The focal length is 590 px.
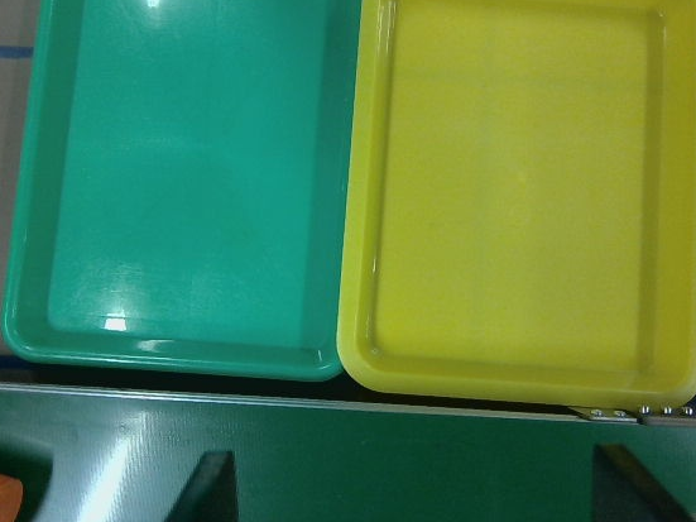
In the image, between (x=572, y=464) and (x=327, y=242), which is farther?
(x=327, y=242)

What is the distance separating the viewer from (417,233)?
1.448 feet

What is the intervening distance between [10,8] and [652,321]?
549 millimetres

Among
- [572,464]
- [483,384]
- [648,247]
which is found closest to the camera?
[572,464]

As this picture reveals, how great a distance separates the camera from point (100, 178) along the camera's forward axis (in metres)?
0.45

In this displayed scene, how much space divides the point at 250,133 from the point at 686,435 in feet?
1.19

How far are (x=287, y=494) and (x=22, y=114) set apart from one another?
34.6 centimetres

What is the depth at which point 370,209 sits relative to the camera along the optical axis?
0.43 m

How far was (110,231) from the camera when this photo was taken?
447 millimetres

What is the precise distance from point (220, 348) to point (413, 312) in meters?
0.14

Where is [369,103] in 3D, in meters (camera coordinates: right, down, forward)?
(0.016, -0.115, 0.424)

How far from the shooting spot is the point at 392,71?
0.45 m

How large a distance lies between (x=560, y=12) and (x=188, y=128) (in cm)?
30.2

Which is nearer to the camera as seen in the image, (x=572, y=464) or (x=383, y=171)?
(x=572, y=464)

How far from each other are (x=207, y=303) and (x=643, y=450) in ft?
1.02

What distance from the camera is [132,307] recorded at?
0.44 meters

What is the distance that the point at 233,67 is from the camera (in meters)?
0.45

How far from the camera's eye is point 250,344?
439 mm

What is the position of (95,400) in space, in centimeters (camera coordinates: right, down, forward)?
(-15.8, 8.7, 37.4)

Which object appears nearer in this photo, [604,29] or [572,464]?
[572,464]

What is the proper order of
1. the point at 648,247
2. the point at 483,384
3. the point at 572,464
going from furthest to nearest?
the point at 648,247
the point at 483,384
the point at 572,464

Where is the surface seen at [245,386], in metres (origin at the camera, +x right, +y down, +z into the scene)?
(-0.074, 0.091, 0.431)

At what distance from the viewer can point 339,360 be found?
0.41m
